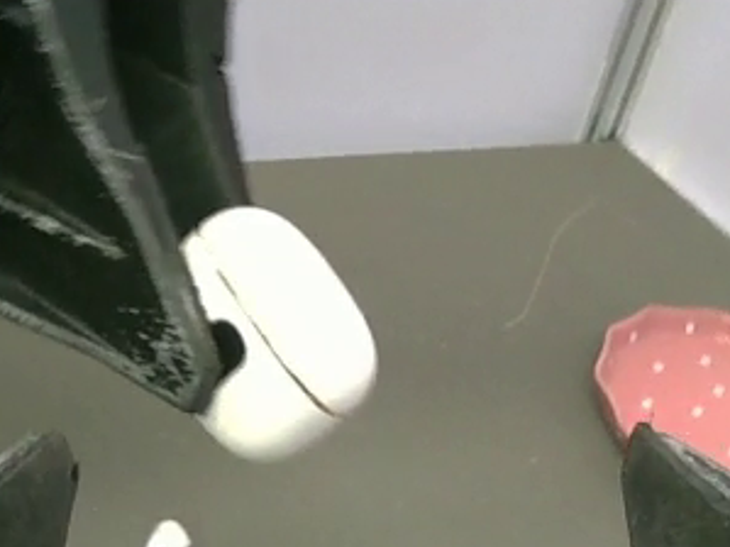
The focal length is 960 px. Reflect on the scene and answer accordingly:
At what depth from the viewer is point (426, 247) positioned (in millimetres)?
718

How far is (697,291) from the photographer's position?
29.25 inches

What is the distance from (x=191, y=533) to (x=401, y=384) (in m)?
0.17

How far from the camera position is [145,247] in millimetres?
202

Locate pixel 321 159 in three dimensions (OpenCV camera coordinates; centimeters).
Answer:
(-3.6, -9.3, 79.7)

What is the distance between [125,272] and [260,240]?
0.097ft

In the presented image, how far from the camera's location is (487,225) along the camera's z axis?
2.503 feet

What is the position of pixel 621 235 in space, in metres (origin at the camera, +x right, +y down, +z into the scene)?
(0.211, -0.031, 0.790)

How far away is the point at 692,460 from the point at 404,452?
420 millimetres

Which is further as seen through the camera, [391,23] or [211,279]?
[391,23]

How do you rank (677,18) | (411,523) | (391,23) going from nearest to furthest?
(411,523) < (391,23) < (677,18)

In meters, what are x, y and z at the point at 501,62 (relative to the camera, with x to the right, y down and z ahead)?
(0.125, -0.192, 0.887)

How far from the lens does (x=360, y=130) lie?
0.86 metres

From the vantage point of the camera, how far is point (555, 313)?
68.1 cm

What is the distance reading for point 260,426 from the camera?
0.668 feet

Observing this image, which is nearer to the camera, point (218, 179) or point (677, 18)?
point (218, 179)

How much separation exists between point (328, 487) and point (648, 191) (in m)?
0.49

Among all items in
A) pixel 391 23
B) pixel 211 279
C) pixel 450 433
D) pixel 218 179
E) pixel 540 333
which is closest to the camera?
pixel 211 279

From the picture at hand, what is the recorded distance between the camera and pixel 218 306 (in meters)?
0.21

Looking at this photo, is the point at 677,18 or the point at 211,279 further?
the point at 677,18

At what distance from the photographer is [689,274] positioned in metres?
0.76

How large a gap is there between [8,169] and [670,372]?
0.51 meters

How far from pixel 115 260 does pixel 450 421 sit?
0.39m
